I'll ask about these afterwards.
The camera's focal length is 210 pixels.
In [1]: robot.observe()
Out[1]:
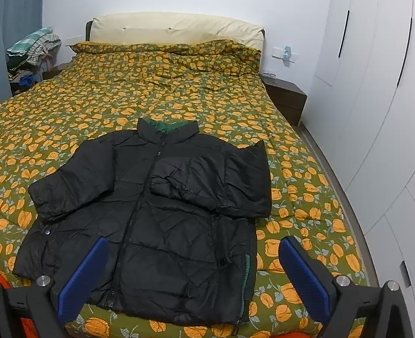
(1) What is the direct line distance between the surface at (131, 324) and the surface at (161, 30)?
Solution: The actual distance between the surface at (131, 324) and the surface at (161, 30) is close to 1.879 meters.
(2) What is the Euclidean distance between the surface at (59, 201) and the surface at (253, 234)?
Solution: As the crow flies, the surface at (59, 201) to the surface at (253, 234) is 0.427 meters.
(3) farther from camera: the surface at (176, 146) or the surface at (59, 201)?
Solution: Of the surface at (176, 146) and the surface at (59, 201), the one farther from the camera is the surface at (176, 146).
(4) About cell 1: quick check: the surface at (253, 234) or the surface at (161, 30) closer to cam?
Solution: Comparing the surface at (253, 234) and the surface at (161, 30), the smaller distance from the camera belongs to the surface at (253, 234).
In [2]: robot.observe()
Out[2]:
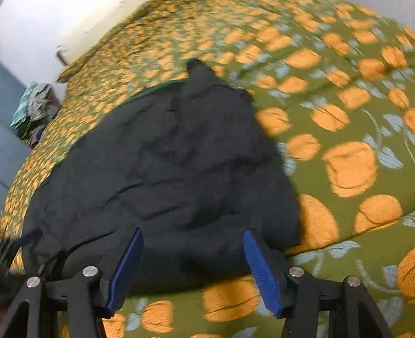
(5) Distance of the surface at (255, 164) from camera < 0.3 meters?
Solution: Yep
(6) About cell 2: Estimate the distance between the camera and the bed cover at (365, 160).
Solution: The z-distance from the camera to the bed cover at (365, 160) is 0.135 meters.
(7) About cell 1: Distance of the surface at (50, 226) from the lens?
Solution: The camera depth at the surface at (50, 226) is 0.348 meters.
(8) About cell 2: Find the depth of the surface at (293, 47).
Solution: The camera sees the surface at (293, 47) at a depth of 0.264 meters.
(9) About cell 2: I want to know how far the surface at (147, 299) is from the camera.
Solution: Seen from the camera, the surface at (147, 299) lies at a depth of 0.170 meters.
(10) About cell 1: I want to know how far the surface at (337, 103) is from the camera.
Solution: Seen from the camera, the surface at (337, 103) lies at a depth of 1.434 meters.
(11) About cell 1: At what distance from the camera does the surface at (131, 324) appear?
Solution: The distance from the camera to the surface at (131, 324) is 0.253 meters.
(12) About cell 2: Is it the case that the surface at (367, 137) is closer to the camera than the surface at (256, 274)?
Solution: Nope
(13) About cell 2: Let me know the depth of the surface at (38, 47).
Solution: The depth of the surface at (38, 47) is 1.328 meters.
